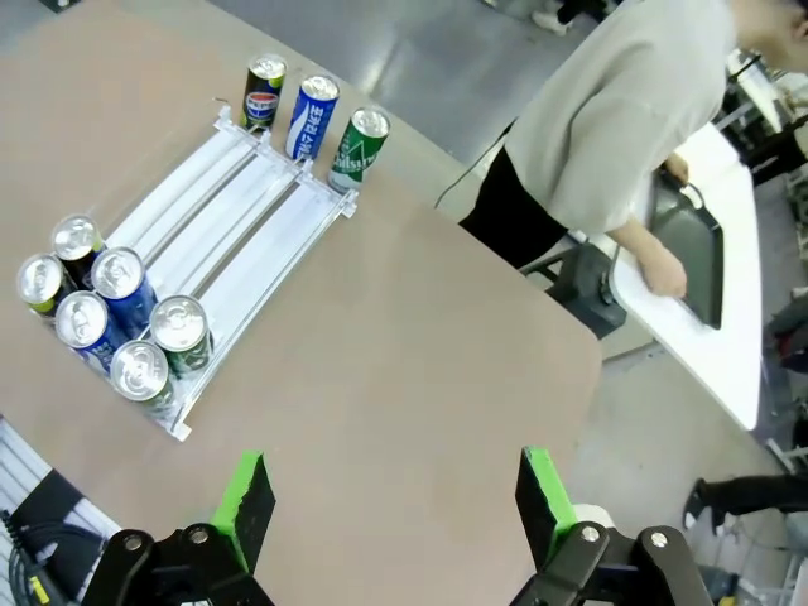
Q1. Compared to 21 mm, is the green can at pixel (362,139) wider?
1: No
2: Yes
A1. 2

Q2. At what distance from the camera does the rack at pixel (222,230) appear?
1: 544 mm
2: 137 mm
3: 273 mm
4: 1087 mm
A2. 1

